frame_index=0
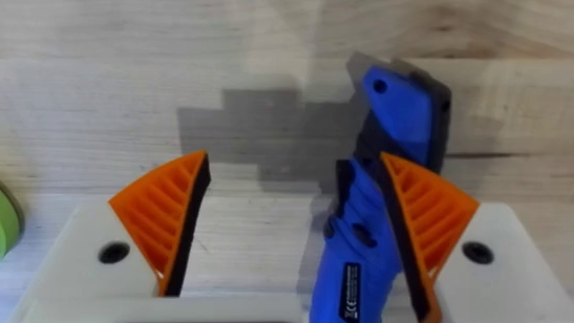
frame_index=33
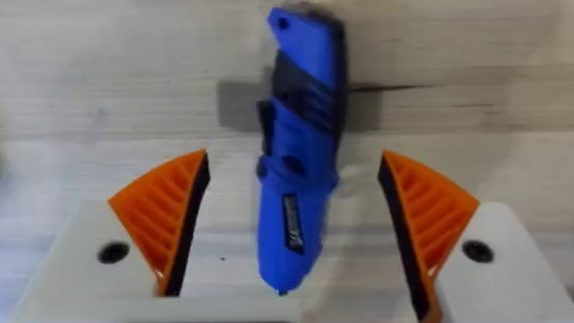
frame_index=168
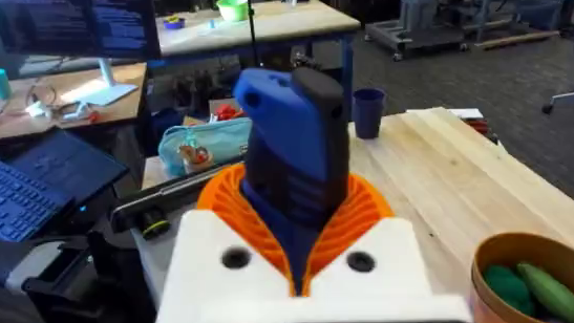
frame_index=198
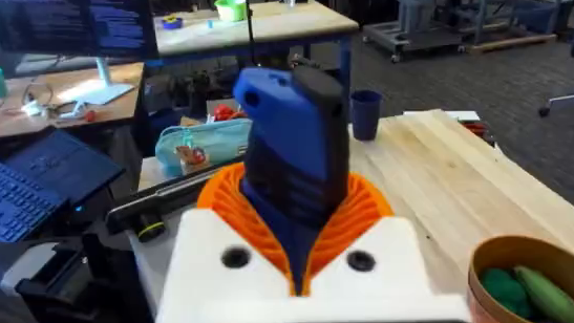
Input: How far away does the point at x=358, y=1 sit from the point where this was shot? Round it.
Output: Seen from the camera, the point at x=358, y=1 lies at a depth of 4.32 m.
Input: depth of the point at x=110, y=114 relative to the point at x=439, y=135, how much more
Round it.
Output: The camera's distance to the point at x=110, y=114 is greater than its distance to the point at x=439, y=135 by 0.26 m.
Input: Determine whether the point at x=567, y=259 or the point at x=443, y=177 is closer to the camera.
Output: The nearer to the camera, of the point at x=567, y=259 and the point at x=443, y=177, is the point at x=567, y=259.
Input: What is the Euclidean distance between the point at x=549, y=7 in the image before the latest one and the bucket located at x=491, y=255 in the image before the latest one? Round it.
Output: A straight line from the point at x=549, y=7 in the image before the latest one to the bucket located at x=491, y=255 in the image before the latest one would be 4.34 m long.
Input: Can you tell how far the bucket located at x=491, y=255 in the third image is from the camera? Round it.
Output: The camera sees the bucket located at x=491, y=255 in the third image at a depth of 0.49 m.
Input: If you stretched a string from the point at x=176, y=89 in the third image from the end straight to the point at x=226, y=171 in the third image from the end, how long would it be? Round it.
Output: The segment joining the point at x=176, y=89 in the third image from the end and the point at x=226, y=171 in the third image from the end has a length of 0.07 m.
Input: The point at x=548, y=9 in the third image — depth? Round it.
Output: The z-distance from the camera to the point at x=548, y=9 in the third image is 3.78 m.
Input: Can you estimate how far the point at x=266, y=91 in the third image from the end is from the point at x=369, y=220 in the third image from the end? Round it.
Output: In the real scene, the point at x=369, y=220 in the third image from the end and the point at x=266, y=91 in the third image from the end are separated by 0.12 m, point to point.
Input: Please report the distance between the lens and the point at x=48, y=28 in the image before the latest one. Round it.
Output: The distance from the camera to the point at x=48, y=28 in the image before the latest one is 1.18 m.
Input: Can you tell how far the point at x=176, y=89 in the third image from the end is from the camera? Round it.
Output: The distance between the lens and the point at x=176, y=89 in the third image from the end is 0.26 m.
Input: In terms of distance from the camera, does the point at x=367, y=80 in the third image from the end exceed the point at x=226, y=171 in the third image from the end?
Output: Nope
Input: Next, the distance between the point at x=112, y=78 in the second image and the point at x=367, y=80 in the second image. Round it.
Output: A string stretched from the point at x=112, y=78 in the second image to the point at x=367, y=80 in the second image would measure 0.17 m.
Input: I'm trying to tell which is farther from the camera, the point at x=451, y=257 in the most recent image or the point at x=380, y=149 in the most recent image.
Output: Between the point at x=451, y=257 in the most recent image and the point at x=380, y=149 in the most recent image, the greater distance from the camera belongs to the point at x=380, y=149 in the most recent image.
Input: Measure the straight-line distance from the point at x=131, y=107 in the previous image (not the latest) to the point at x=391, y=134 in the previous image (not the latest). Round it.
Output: The 3D distance between the point at x=131, y=107 in the previous image (not the latest) and the point at x=391, y=134 in the previous image (not the latest) comes to 0.82 m.
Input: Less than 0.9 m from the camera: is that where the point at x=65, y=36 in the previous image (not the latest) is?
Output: Nope
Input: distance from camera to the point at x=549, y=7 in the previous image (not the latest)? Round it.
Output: Along the camera's viewing axis, the point at x=549, y=7 in the previous image (not the latest) is 3.76 m out.
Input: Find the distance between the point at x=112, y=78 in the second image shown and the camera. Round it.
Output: The camera is separated from the point at x=112, y=78 in the second image shown by 0.26 m.
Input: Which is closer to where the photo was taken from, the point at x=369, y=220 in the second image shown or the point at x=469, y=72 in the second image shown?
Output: For the point at x=369, y=220 in the second image shown versus the point at x=469, y=72 in the second image shown, closer to the camera is the point at x=469, y=72 in the second image shown.
